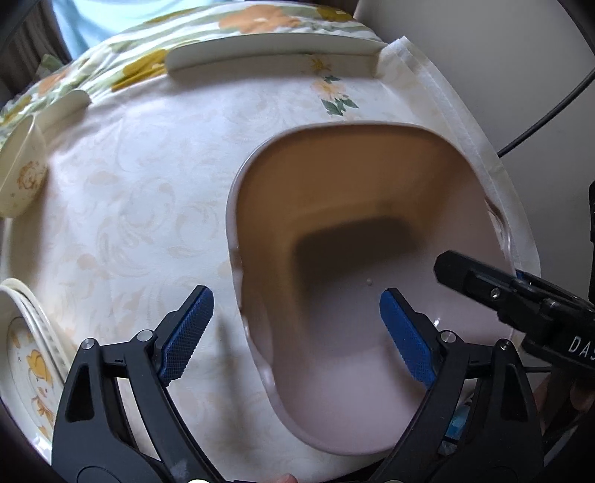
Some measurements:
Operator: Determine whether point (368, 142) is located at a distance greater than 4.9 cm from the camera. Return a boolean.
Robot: True
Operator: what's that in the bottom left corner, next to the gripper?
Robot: it looks like a small stack of white dishes with orange designs on them.
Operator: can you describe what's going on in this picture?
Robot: a black gripper with blue pads is held over a table with a pale patterned cover, with its jaws open near a big empty pinkish tub. there are some white dishes with orange designs along the left side. behind the table there's a colourful floral fabric and a plain grey wall.
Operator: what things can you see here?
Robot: a pinkish plastic tub, a few decorated white dishes, a patterned table cover, floral fabric, a dark cable and a black gripper with blue pads.
